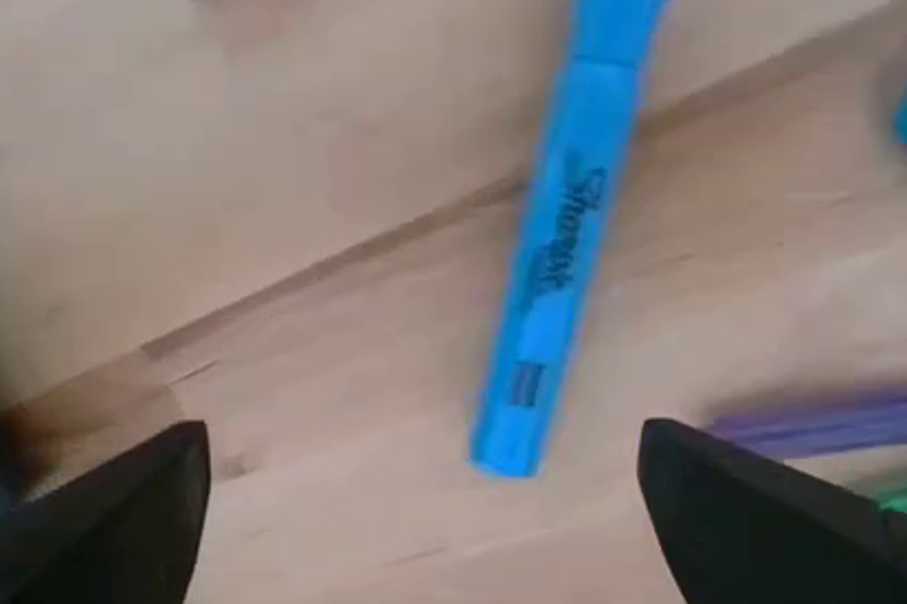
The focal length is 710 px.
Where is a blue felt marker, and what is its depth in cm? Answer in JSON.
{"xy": [561, 242], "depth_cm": 14.6}
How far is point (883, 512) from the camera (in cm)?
7.4
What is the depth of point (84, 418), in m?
0.21
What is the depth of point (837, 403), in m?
0.16
